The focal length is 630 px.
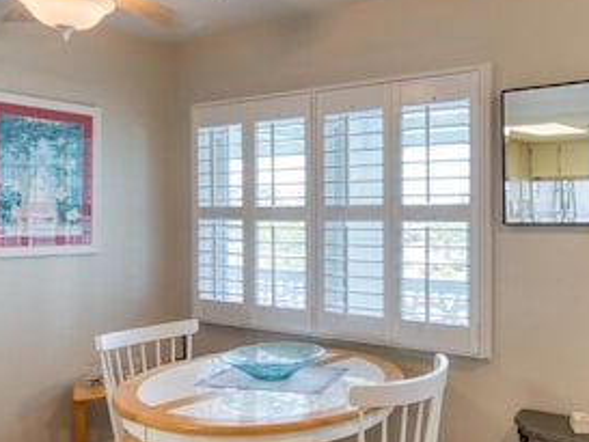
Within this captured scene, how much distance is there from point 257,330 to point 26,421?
1.17m

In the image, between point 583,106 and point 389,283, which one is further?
point 389,283

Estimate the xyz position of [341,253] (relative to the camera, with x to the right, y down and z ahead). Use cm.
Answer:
(25, 16, 315)

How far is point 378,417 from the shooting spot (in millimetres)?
2083

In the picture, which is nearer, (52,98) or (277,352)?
(277,352)

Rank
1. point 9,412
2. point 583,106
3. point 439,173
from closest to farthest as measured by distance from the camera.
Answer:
point 583,106
point 439,173
point 9,412

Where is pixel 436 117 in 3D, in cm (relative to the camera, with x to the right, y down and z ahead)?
(64, -47, 276)

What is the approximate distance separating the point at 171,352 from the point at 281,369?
50.1 inches

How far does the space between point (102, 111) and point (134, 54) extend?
40cm

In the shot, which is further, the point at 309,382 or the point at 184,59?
the point at 184,59

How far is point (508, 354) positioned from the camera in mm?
2559

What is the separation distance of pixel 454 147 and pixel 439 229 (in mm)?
372

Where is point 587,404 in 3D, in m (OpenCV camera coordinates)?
(1.16, 0.73, 2.32)

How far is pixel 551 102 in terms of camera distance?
239cm

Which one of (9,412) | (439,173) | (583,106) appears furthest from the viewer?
(9,412)

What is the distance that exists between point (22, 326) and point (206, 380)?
1.32 metres

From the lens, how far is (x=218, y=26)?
144 inches

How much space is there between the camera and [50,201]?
3.59 metres

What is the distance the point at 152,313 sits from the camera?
159 inches

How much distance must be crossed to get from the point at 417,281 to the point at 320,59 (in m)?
1.27

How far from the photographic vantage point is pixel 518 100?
2482mm

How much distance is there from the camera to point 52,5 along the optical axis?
2.15 metres

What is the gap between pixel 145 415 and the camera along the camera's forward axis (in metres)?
2.18
